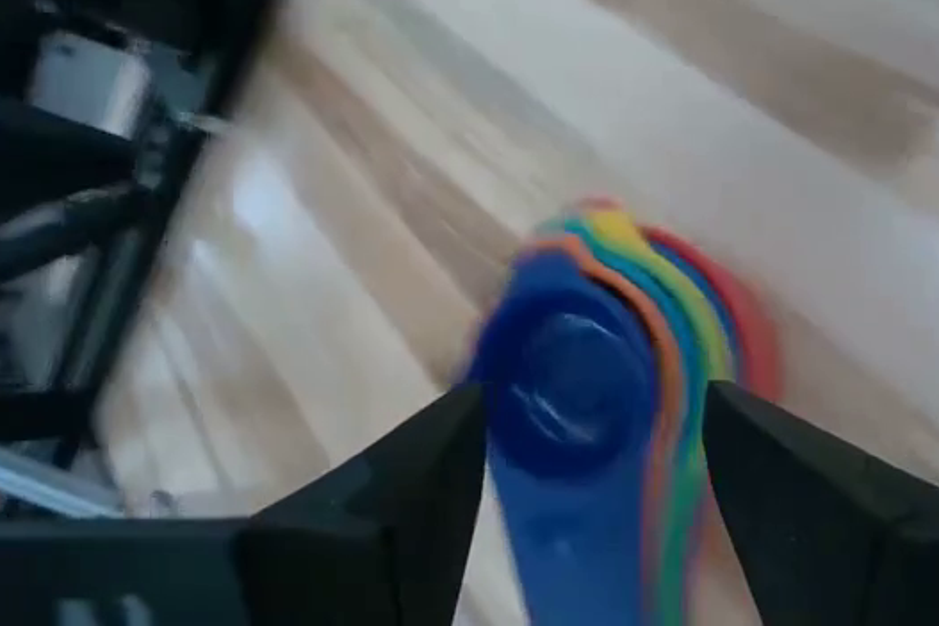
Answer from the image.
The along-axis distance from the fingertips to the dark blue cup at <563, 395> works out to 4.2 cm.
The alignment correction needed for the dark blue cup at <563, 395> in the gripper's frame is 0.5 cm to the left and 2.1 cm down.
